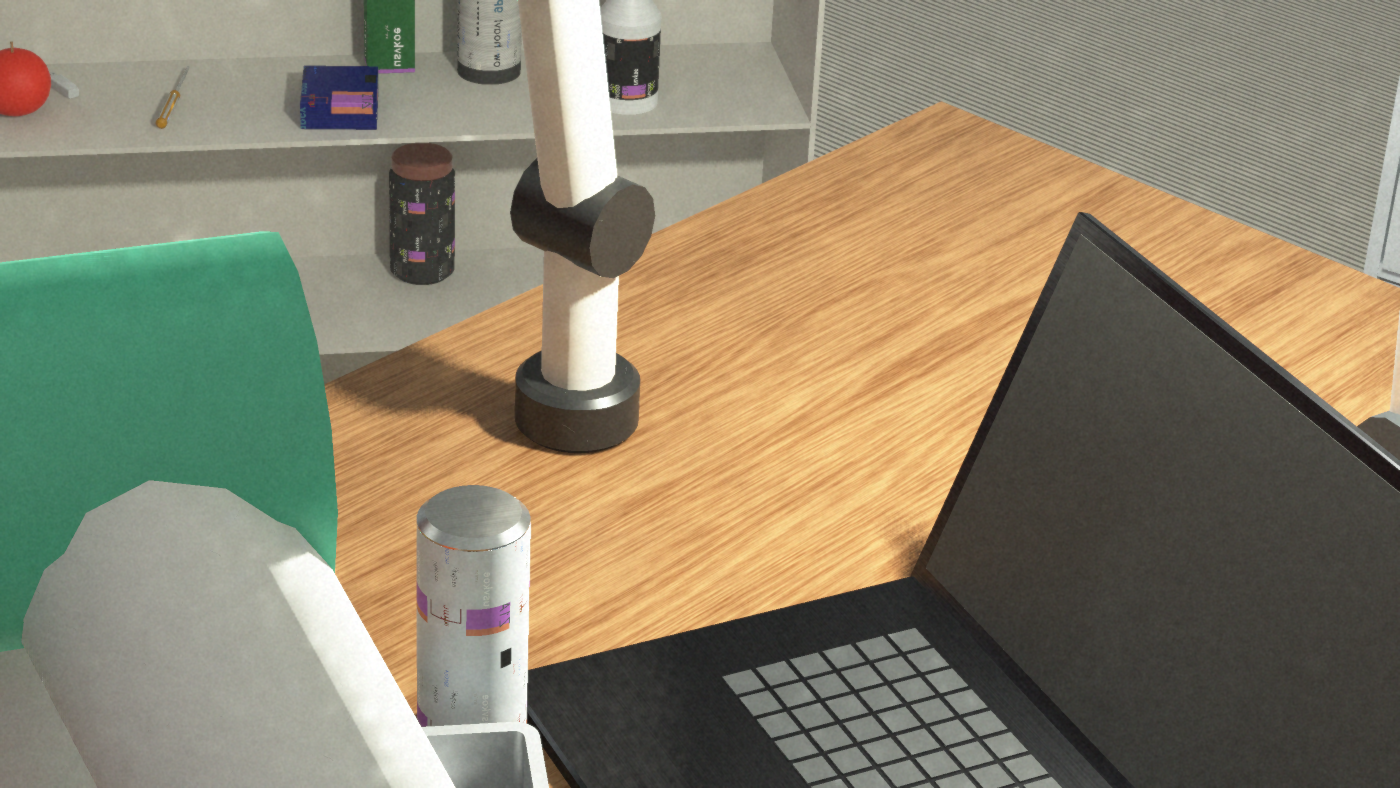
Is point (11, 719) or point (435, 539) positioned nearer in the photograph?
point (11, 719)

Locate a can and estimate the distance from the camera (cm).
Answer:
(472, 607), 135.7 cm

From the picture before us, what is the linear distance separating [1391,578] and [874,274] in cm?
63.8

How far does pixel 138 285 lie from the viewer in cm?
75.1

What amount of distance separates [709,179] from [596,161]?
4.782 feet

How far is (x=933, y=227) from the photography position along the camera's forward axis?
192.3 cm

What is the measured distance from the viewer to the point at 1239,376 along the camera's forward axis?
136.9 cm

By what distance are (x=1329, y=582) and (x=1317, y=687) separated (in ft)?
0.154

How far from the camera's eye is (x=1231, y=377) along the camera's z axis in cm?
137.3

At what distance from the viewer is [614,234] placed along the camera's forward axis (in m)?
1.599

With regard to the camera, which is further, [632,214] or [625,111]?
[625,111]

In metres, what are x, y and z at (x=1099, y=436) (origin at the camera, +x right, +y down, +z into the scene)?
(0.197, 0.021, 1.444)

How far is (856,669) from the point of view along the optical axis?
1.474 metres

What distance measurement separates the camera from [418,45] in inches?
114.00

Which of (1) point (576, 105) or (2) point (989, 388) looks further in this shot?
(2) point (989, 388)

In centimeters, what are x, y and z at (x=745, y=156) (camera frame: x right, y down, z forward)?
(4.7, -24.5, 302.5)

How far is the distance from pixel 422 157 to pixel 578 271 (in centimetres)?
131.6

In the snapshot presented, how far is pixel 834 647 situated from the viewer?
4.892 ft
